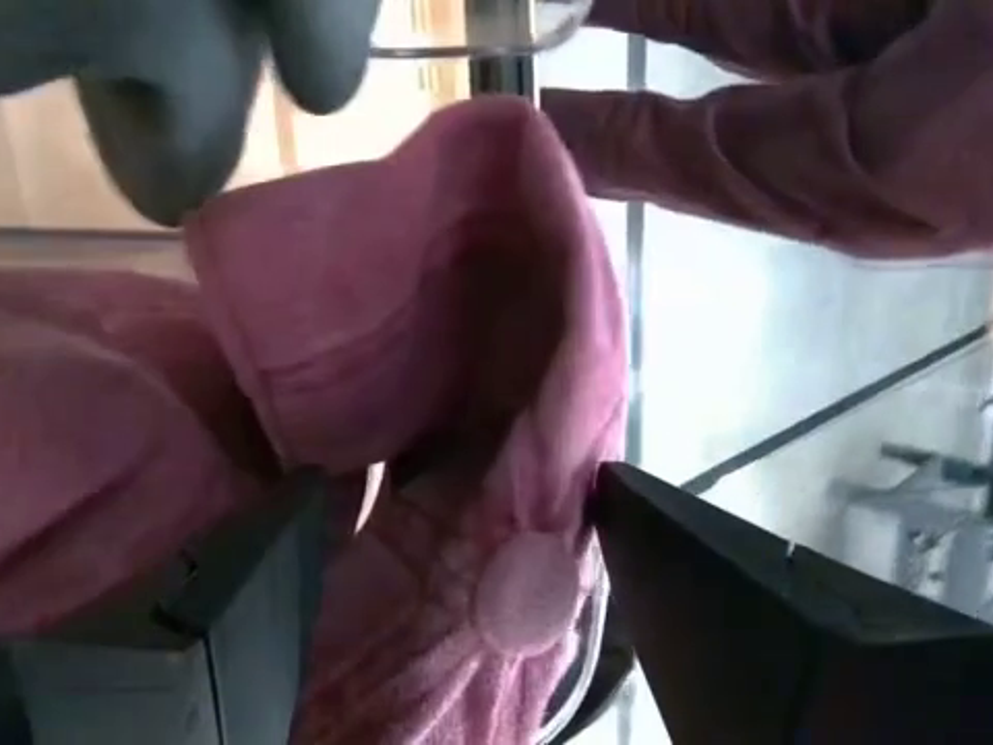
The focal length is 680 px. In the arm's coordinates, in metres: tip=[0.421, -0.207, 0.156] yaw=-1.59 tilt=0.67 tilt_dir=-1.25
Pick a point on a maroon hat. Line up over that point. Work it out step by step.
Maroon hat: pixel (418, 373)
Where the gripper would land: (473, 489)
Offset right in the picture ~ -0.002 m
Offset up in the picture ~ 0.018 m
Picture right, in the arm's axes = (cos(yaw), sin(yaw)) = (cos(-1.59), sin(-1.59)) = (-0.019, -1.000)
Picture up, in the arm's axes = (-sin(yaw), cos(yaw)) = (1.000, -0.019)
Move = offset right * picture right + offset up * picture up = -0.002 * (-0.019, -1.000) + 0.018 * (1.000, -0.019) = (0.018, 0.002) m
Goal = tip + move = (0.421, -0.207) + (0.018, 0.002) = (0.439, -0.205) m
Distance to move = sqrt(0.018**2 + 0.002**2) = 0.018 m
Lined up before moving (within 0.02 m)? 0.018 < 0.02, so yes
